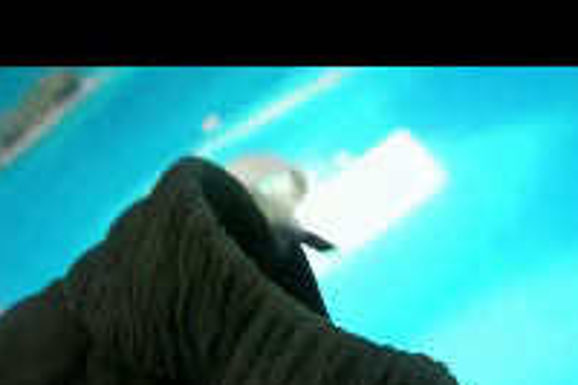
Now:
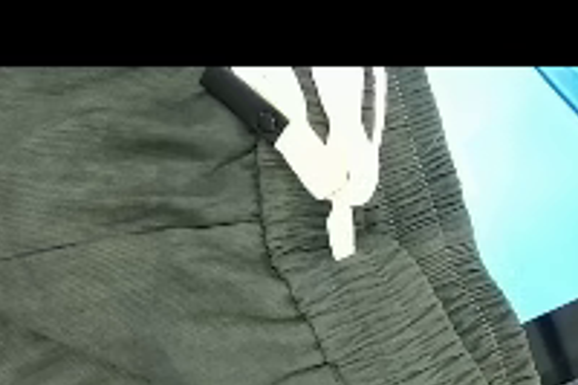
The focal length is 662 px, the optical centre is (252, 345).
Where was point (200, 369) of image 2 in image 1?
out of view
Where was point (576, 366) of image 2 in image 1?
out of view
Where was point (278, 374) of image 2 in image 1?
out of view
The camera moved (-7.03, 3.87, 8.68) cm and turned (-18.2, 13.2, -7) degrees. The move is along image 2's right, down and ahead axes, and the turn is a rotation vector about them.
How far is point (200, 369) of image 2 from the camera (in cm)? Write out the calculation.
Same point in image 1: out of view, so can't triangulate
Depth ≈ 30.5 cm
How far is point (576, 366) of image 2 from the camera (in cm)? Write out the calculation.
Same point in image 1: out of view, so can't triangulate
Depth ≈ 31.5 cm
